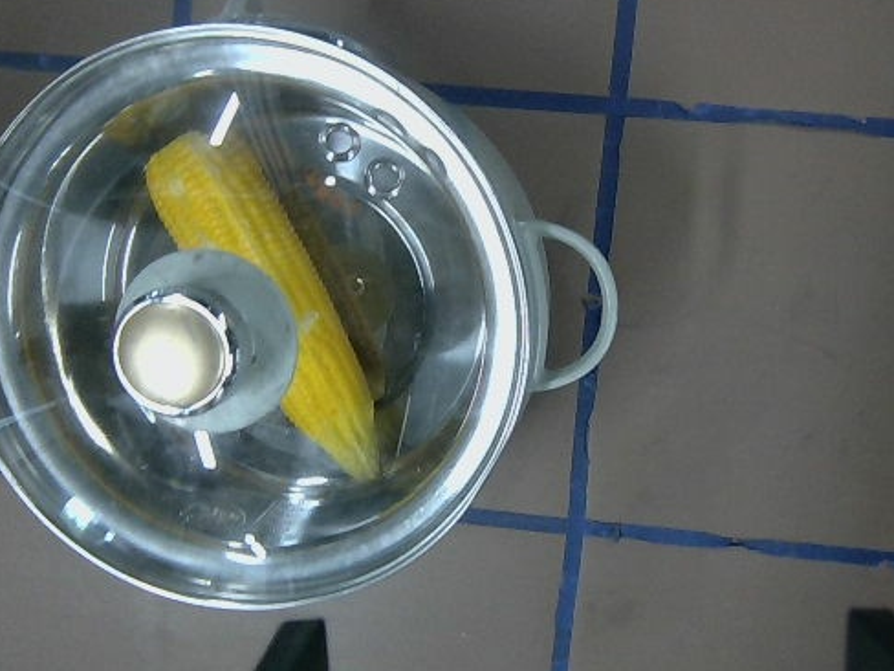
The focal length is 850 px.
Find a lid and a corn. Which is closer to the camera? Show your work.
Lid: at (240, 305), depth ≈ 31.0 cm
Corn: at (211, 195), depth ≈ 38.1 cm
Compare the depths: 31.0 < 38.1
Answer: lid
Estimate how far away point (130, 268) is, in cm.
39.6
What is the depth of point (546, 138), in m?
0.463
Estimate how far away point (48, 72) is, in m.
0.478
